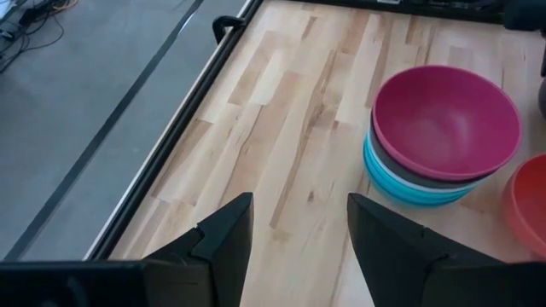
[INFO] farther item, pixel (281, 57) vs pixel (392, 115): Pixel (281, 57)
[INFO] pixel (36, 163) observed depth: 1702 mm
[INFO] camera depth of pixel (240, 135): 523 mm
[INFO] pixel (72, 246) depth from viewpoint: 1420 mm
